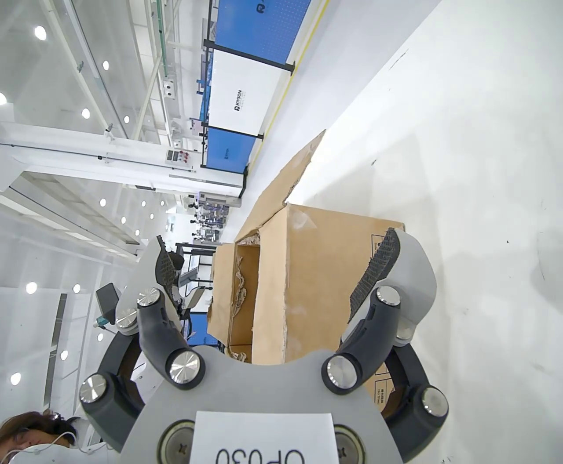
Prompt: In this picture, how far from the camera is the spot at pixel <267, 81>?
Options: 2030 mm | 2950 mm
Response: 2950 mm

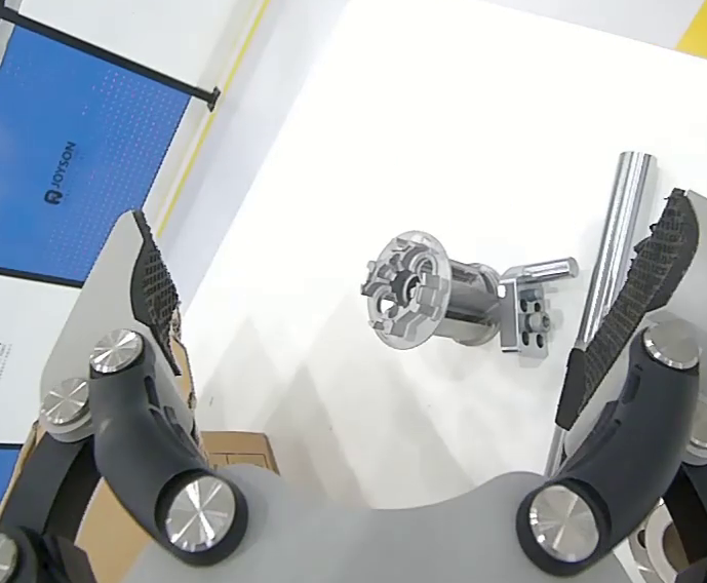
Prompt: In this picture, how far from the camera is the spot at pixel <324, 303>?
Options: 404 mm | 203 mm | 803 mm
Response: 404 mm

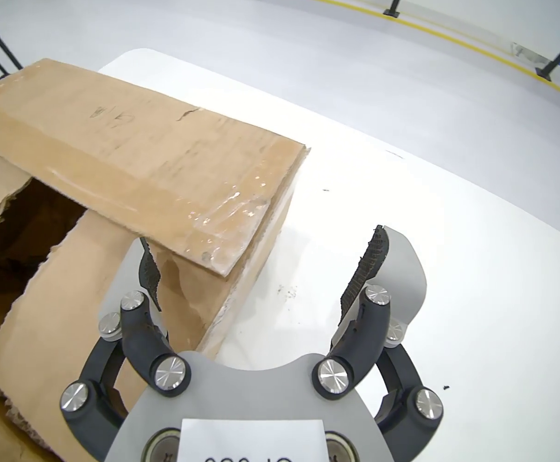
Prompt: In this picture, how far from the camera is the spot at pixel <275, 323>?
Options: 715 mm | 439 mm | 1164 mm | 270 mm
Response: 270 mm

